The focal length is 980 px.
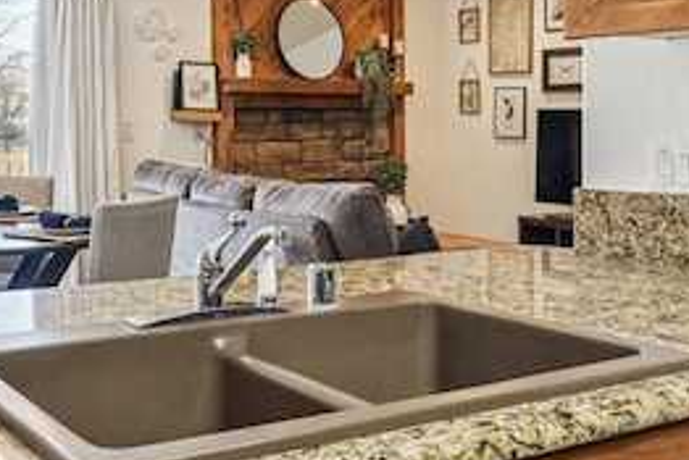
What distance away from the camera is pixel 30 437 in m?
0.92

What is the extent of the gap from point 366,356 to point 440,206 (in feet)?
20.5

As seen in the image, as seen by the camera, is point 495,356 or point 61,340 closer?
point 61,340

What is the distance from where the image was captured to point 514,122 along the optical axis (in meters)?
7.33

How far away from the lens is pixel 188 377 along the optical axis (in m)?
1.41

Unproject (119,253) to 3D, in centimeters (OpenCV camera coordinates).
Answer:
(-83, 9, 356)

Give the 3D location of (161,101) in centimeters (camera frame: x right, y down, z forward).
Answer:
(-118, -83, 621)

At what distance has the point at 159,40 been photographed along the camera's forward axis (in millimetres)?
6157

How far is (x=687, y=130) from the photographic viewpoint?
207 cm

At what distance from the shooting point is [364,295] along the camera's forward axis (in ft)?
5.58

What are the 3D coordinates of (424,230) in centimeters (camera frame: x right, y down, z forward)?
(31, -1, 408)

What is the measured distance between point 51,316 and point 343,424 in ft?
2.26

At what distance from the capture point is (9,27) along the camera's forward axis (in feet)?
18.5

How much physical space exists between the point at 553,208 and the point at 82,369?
20.3 feet

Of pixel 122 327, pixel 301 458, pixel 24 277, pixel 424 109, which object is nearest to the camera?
pixel 301 458

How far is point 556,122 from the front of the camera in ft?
22.5

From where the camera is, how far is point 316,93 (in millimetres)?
6800

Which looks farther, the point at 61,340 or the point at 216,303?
the point at 216,303

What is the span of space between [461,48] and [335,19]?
3.70 ft

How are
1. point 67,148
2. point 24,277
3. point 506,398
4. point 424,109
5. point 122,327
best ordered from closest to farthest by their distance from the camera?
1. point 506,398
2. point 122,327
3. point 24,277
4. point 67,148
5. point 424,109

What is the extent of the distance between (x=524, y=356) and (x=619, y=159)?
79 cm

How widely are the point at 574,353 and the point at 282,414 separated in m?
0.44

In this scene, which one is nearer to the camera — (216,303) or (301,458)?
(301,458)
